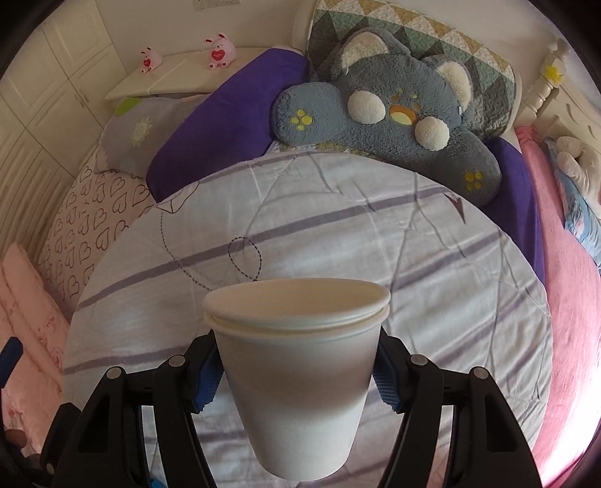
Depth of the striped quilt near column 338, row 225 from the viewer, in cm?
Depth: 16.2 cm.
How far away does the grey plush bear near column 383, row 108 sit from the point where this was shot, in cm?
It's 45.3 cm away.
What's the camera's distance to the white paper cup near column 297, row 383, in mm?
About 64 mm from the camera.
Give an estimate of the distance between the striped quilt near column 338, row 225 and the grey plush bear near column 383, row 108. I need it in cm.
roughly 48.5 cm
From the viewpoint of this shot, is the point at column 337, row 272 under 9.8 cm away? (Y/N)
N
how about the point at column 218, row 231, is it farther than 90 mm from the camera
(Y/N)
Y
